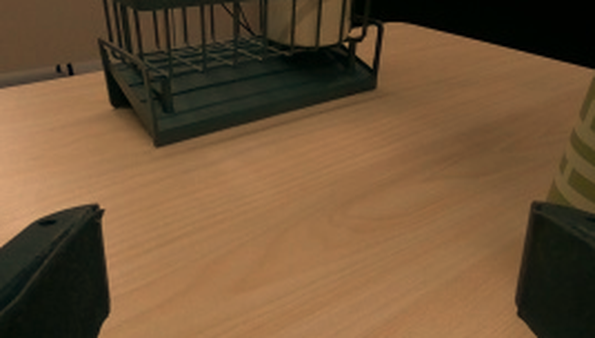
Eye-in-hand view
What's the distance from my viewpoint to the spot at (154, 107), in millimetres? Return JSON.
{"estimate_mm": 338}
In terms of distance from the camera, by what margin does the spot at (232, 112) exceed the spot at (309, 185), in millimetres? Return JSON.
{"estimate_mm": 66}
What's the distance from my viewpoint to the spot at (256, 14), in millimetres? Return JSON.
{"estimate_mm": 1832}
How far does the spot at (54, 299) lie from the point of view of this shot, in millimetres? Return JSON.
{"estimate_mm": 72}
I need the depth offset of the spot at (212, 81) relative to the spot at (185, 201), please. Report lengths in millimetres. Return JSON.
{"estimate_mm": 111}
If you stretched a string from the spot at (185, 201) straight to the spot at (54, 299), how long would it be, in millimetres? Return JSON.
{"estimate_mm": 215}
